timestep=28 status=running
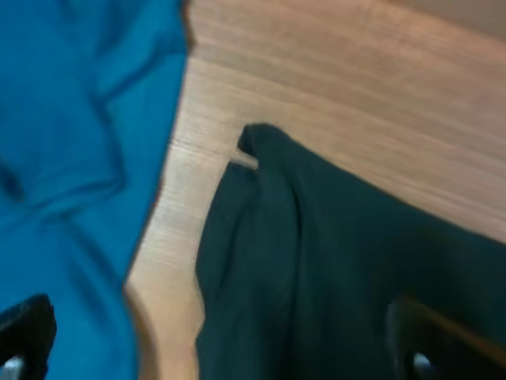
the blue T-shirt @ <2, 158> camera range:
25.5 cm
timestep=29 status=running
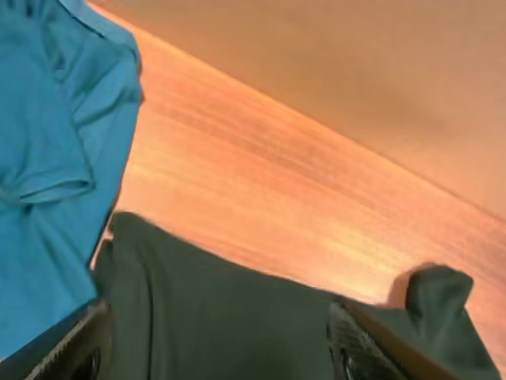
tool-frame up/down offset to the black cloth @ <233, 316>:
20.6 cm down
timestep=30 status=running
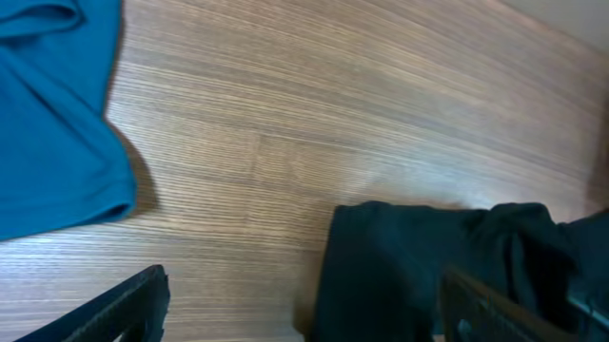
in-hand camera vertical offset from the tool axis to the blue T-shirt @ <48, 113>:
1.5 cm up
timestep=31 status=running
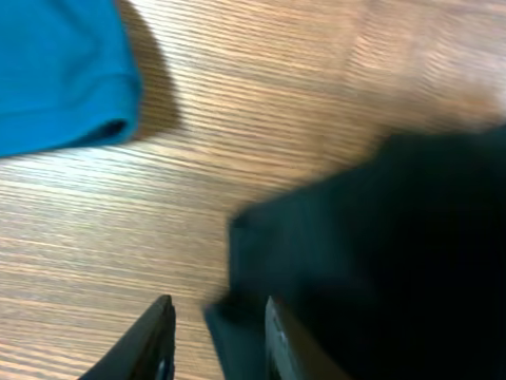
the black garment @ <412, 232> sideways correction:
10.3 cm right
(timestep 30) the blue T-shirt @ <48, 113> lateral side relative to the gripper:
left
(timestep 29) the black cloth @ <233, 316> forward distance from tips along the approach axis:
19.5 cm
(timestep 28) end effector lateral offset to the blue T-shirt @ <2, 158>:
16.5 cm left
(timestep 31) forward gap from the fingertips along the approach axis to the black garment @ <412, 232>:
8.4 cm
